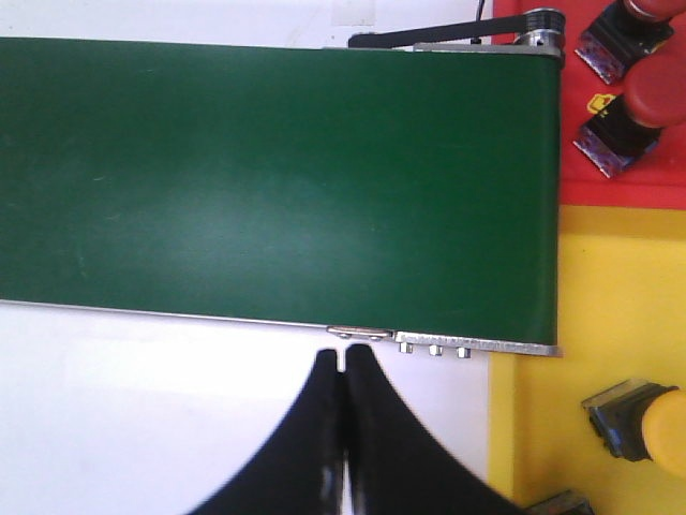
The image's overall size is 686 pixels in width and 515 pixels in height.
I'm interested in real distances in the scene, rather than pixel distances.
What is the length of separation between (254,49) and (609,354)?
268 mm

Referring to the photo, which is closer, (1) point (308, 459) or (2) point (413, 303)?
(1) point (308, 459)

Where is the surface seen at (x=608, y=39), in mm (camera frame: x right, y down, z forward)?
(159, -122, 316)

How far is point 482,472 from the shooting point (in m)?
0.306

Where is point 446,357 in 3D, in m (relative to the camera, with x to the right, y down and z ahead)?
(0.065, 0.068, 0.322)

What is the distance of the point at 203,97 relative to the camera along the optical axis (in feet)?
0.949

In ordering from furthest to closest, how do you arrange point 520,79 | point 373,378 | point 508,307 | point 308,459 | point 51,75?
point 51,75, point 520,79, point 508,307, point 373,378, point 308,459

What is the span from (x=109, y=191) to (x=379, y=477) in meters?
0.258

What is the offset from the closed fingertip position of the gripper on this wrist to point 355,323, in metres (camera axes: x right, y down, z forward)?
(0.005, 0.007, 0.143)

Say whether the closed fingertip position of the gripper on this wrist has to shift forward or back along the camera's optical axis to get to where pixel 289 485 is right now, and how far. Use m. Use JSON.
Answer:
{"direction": "back", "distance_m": 0.051}

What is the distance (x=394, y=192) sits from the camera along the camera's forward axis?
27.2cm

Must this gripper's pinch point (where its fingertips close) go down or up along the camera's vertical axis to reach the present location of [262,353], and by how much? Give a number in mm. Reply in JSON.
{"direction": "down", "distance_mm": 36}

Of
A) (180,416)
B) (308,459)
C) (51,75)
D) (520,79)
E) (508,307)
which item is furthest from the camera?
(180,416)

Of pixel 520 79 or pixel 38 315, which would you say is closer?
pixel 520 79

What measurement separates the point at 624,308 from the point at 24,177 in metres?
0.349

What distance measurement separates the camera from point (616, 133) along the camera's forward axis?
297mm

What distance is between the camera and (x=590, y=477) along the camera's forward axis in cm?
29.9

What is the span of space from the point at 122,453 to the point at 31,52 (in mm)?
242

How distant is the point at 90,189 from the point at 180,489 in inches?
7.23

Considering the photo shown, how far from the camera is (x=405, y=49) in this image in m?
0.286

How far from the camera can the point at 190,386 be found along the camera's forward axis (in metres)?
0.330

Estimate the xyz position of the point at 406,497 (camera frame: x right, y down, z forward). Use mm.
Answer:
(8, 30, 62)

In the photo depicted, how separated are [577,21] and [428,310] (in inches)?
9.19

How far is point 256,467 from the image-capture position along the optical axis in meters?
0.071

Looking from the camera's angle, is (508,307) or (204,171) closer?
(508,307)

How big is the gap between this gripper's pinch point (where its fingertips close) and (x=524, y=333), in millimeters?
162

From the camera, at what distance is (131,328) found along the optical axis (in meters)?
0.341
